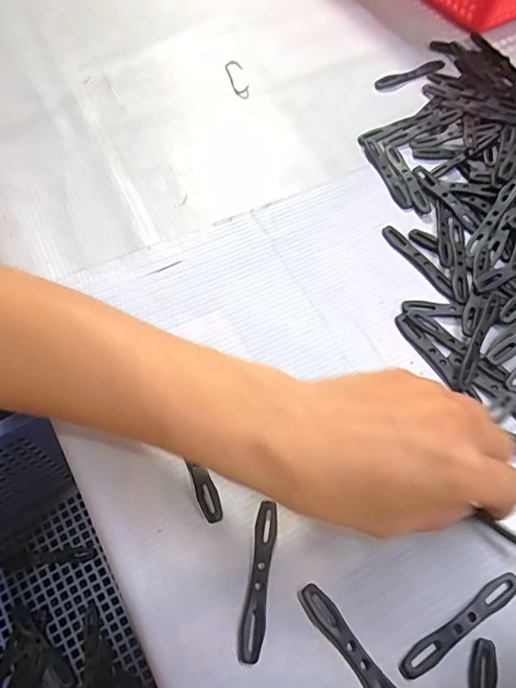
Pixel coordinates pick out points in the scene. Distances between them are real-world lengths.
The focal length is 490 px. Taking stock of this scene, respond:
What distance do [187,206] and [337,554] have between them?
0.790 feet

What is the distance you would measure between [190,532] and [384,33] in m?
0.43

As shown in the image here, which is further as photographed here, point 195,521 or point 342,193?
point 342,193

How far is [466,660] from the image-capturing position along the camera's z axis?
0.720 feet

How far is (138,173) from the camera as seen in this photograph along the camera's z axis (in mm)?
356

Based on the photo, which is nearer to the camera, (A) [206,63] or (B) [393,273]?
(B) [393,273]

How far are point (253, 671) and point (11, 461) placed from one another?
224 millimetres

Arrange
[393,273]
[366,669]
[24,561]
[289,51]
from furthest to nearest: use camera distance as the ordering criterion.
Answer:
[289,51]
[24,561]
[393,273]
[366,669]

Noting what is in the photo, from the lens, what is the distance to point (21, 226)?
13.02 inches

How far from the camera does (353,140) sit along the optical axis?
0.38m

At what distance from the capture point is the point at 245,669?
0.712ft

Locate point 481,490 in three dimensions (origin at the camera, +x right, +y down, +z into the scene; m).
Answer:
(0.086, 0.056, 0.189)

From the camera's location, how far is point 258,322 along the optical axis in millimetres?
302

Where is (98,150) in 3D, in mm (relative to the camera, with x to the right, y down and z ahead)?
(-118, -143, 364)

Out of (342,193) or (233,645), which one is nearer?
(233,645)

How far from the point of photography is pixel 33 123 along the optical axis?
0.38 meters

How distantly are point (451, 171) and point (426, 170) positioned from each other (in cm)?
1.9

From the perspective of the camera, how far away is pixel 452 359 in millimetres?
289

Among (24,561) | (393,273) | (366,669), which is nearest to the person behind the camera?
(366,669)

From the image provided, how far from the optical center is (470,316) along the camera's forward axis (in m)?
0.30

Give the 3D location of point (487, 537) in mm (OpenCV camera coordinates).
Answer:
(113, 96, 244)

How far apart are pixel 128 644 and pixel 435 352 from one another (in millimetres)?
298
